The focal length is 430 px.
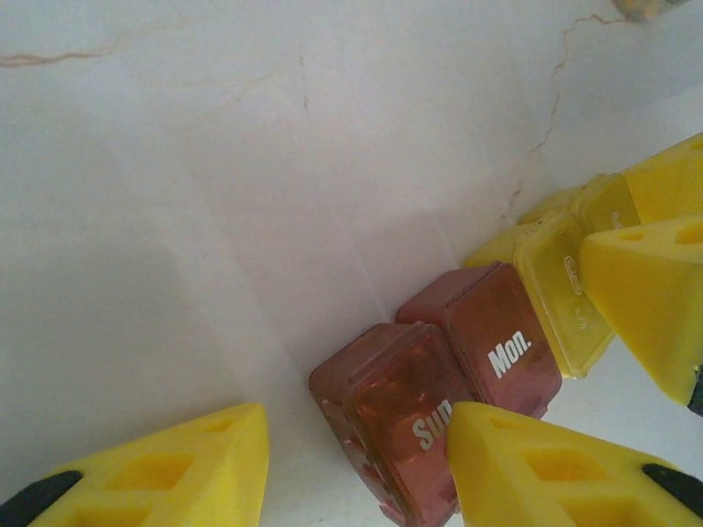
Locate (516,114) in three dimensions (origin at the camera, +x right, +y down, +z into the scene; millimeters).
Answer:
(55, -50, 144)

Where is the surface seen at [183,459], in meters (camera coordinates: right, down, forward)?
(-0.028, 0.032, 0.071)

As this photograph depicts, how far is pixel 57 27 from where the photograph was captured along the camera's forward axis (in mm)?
79

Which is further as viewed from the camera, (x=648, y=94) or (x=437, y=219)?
(x=648, y=94)

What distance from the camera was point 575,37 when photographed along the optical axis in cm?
16.5

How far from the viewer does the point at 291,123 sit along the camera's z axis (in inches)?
4.02

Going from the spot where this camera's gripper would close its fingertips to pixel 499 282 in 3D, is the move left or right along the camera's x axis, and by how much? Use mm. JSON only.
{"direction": "right", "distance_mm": 33}

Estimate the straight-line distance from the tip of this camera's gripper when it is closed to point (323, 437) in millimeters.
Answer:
12

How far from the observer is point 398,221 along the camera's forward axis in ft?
0.380

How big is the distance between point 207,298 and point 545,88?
0.137m

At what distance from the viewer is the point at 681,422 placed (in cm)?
18.5

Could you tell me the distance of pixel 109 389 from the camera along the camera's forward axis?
8.0 centimetres

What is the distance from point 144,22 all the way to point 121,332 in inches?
2.46

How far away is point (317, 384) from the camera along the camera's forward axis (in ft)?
0.305

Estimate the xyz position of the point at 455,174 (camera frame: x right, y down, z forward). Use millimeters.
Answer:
(31, -26, 128)

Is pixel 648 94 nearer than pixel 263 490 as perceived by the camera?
No

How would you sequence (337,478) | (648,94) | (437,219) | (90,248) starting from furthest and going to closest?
(648,94)
(437,219)
(337,478)
(90,248)

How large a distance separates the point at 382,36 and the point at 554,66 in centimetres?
7.7

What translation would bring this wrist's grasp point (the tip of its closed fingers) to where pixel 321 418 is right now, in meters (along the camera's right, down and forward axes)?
(-0.009, 0.001, 0.007)

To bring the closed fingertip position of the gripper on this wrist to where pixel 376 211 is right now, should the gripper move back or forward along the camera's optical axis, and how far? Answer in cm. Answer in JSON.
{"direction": "forward", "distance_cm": 1.9}

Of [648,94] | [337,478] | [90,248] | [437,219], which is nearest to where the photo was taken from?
[90,248]

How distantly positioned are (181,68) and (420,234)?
0.070 meters

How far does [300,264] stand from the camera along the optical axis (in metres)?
0.101

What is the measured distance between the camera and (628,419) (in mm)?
164

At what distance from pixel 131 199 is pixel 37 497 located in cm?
5.1

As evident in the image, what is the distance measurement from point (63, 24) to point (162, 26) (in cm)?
1.8

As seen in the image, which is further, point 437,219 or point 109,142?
point 437,219
